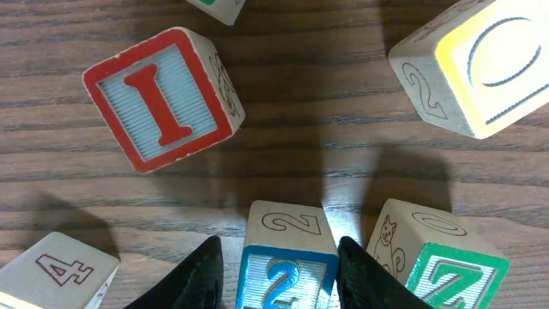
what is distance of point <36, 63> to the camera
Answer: The depth of point <36, 63> is 9.5 centimetres.
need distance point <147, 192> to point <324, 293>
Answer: As the crow flies, point <147, 192> to point <324, 293> is 7.5 centimetres.
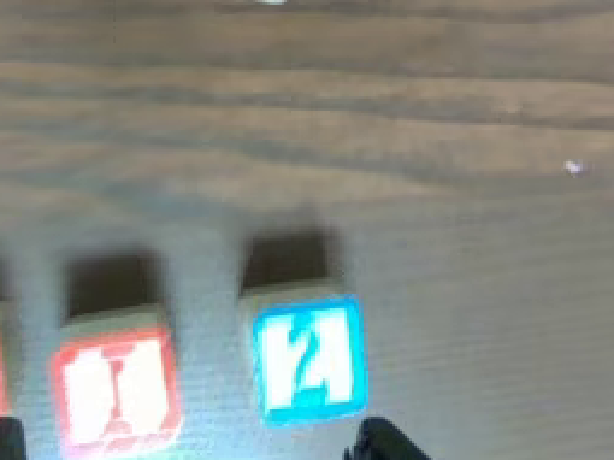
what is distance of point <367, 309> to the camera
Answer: The depth of point <367, 309> is 25.3 centimetres.
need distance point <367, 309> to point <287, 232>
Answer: As the crow flies, point <367, 309> to point <287, 232> is 3.5 centimetres.
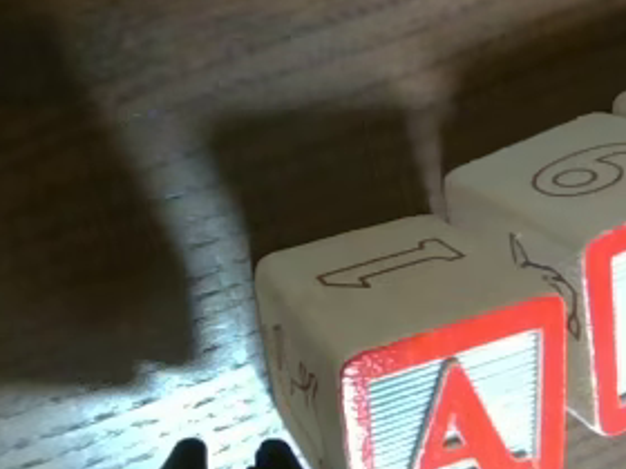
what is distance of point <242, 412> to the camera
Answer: The depth of point <242, 412> is 11.3 centimetres.
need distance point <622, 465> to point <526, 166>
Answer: As the crow flies, point <622, 465> to point <526, 166> is 7.8 centimetres.
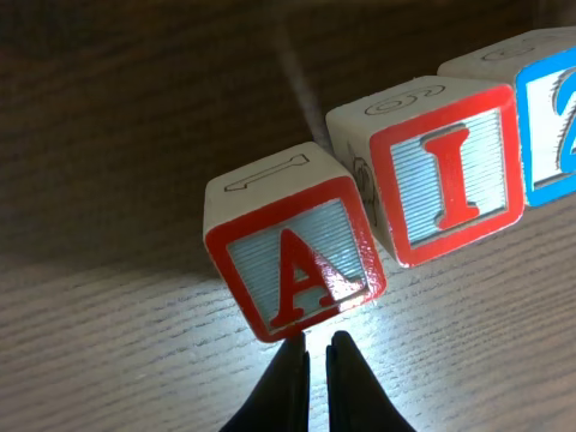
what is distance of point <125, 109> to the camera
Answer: The depth of point <125, 109> is 8.7 centimetres.
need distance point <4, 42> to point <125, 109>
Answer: As the crow flies, point <4, 42> to point <125, 109> is 2.4 centimetres.
